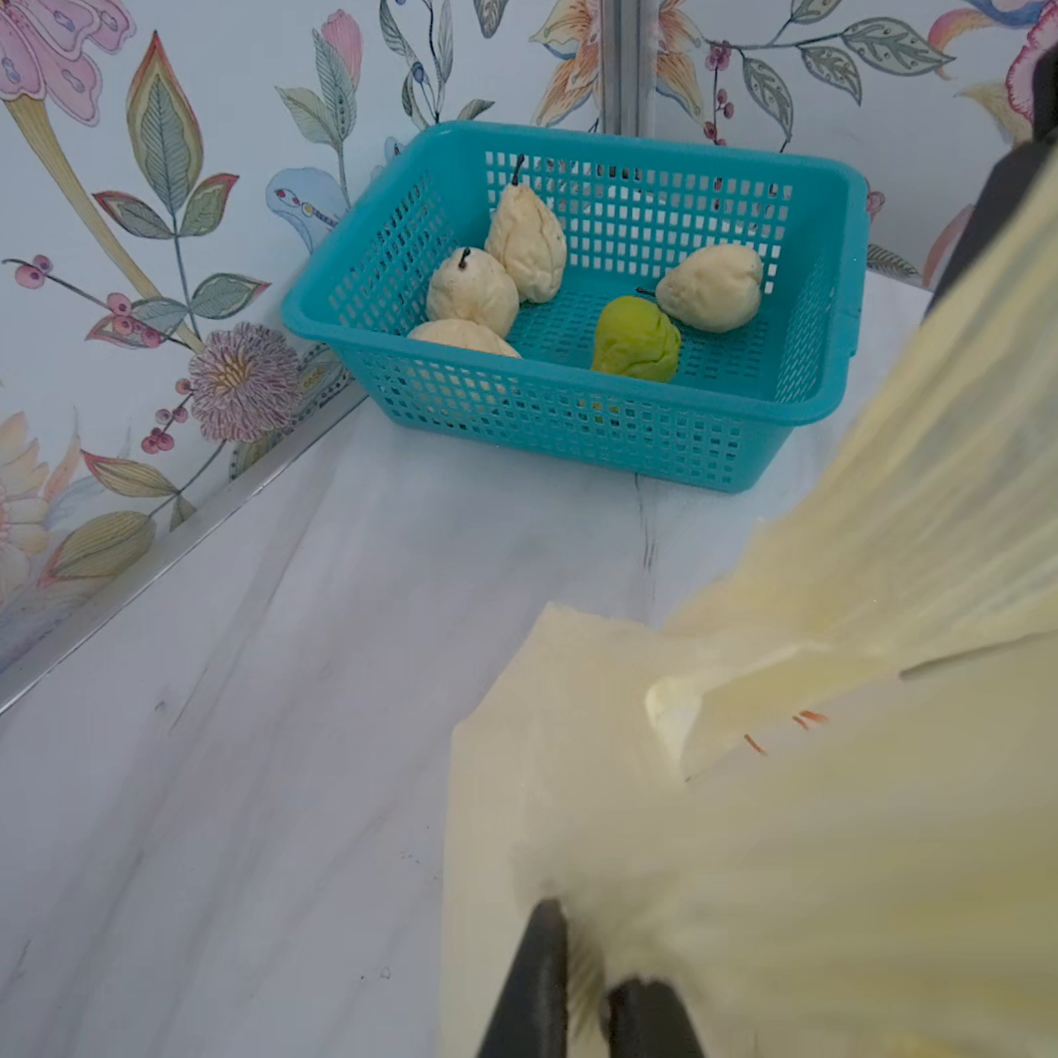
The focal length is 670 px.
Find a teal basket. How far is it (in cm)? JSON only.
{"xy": [576, 434], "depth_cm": 42.9}
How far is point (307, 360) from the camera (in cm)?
52.9
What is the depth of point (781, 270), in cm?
53.6
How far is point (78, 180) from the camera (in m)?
0.366
